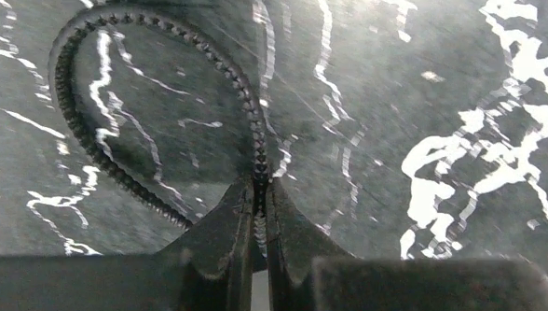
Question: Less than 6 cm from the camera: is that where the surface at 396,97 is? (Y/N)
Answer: N

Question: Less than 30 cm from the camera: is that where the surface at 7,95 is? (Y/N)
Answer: Y

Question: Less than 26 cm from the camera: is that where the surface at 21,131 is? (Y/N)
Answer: Y

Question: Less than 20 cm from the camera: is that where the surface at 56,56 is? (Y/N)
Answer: Y

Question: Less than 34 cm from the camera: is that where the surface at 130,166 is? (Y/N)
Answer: Y

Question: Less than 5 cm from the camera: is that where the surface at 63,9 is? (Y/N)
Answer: N

